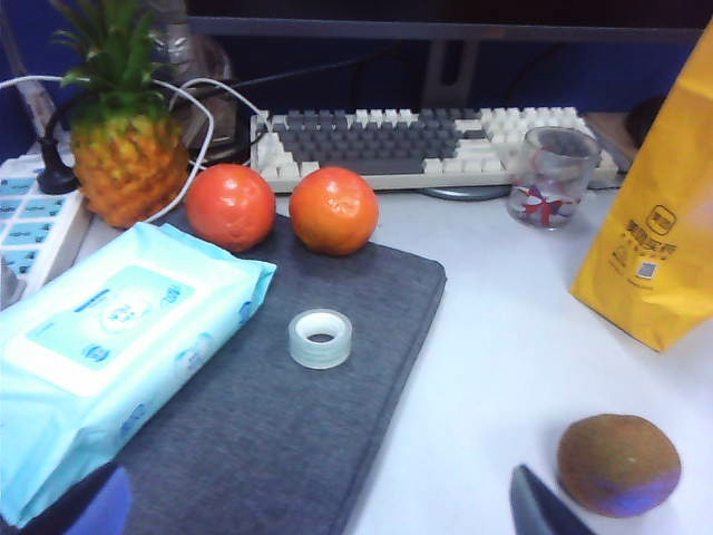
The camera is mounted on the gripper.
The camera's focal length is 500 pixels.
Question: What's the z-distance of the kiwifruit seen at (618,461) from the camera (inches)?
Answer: About 11.3 inches.

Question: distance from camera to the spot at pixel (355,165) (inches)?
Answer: About 22.7 inches.

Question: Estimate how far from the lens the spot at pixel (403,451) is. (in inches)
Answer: About 13.3 inches.

